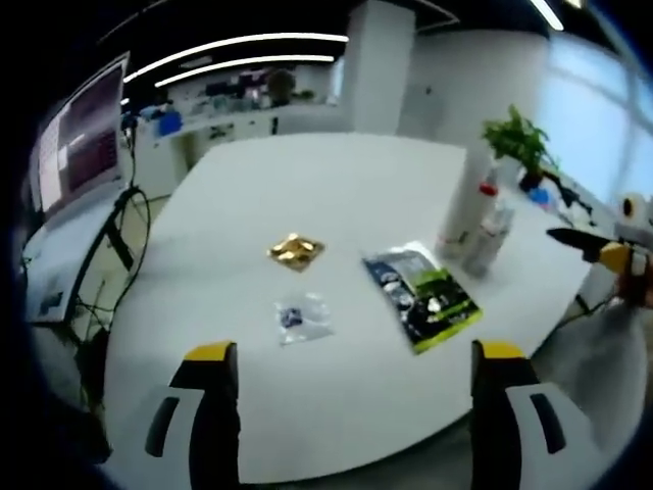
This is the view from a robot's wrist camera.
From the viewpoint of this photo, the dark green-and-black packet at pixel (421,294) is 261 millimetres away.
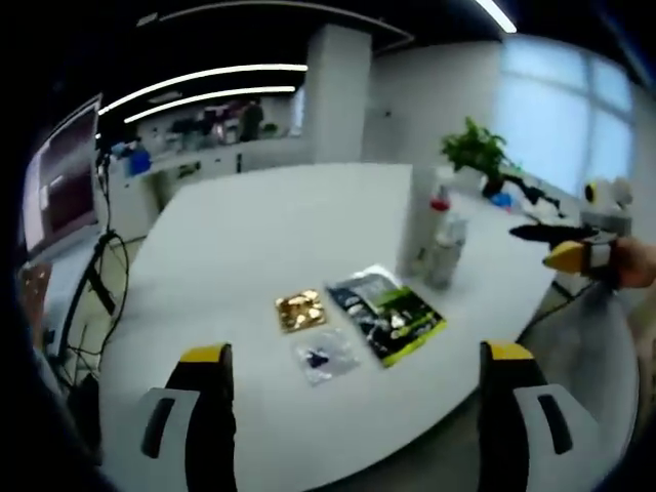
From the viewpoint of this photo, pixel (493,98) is 1484 millimetres away.
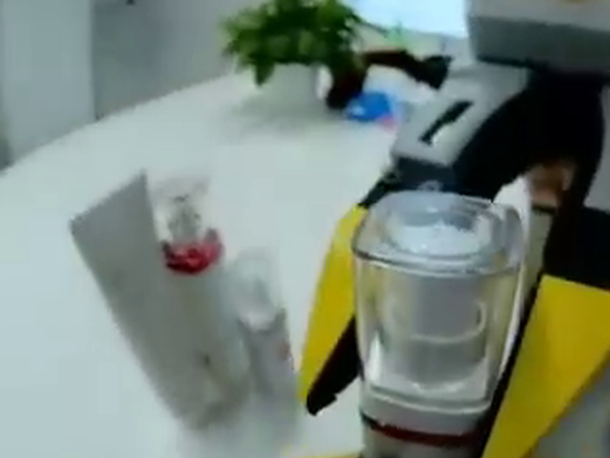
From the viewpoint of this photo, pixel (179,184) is 250 millimetres away.
